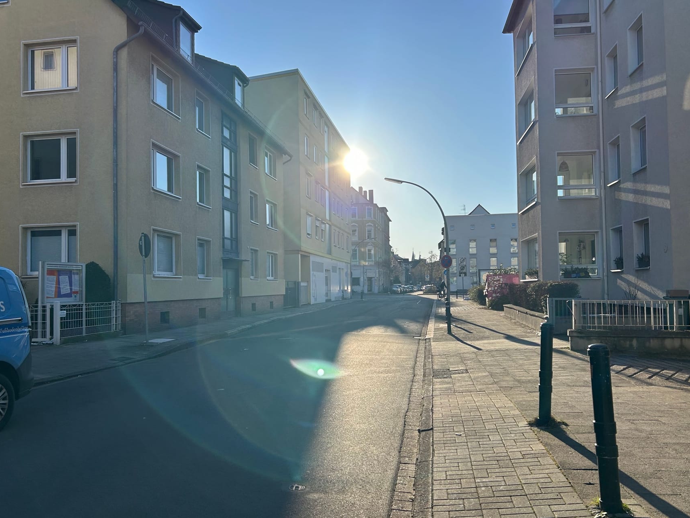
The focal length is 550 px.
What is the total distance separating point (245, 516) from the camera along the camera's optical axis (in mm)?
3819

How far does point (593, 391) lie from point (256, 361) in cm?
836

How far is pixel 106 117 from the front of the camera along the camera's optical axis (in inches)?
644

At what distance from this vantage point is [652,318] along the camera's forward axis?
10.6 m

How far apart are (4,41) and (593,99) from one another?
1928 cm

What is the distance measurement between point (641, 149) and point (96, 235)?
15917 millimetres

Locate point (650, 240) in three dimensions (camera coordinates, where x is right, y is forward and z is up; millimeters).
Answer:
(8015, 14563, 492)

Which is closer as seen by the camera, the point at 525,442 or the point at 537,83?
the point at 525,442

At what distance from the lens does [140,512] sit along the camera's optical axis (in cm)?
389

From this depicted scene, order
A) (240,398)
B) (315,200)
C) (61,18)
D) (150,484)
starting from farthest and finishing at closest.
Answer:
(315,200) > (61,18) > (240,398) > (150,484)

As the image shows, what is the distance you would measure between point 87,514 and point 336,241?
4693 cm

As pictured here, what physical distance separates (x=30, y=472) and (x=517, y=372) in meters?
7.22

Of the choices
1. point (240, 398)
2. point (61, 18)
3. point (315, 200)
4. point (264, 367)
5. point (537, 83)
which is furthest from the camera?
point (315, 200)

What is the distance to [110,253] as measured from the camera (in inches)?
633

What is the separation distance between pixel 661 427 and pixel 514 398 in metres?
1.94

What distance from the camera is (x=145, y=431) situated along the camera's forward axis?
238 inches

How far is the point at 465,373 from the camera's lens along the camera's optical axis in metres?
9.63

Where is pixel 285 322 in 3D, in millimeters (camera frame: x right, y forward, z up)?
(-2374, 22044, -2527)

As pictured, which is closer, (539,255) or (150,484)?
(150,484)

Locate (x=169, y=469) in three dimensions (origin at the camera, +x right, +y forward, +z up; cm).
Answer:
(-153, 482, -183)

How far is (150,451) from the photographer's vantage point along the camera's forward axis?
5329 mm

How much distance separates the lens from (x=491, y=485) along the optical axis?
4216 mm

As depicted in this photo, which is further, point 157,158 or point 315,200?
point 315,200
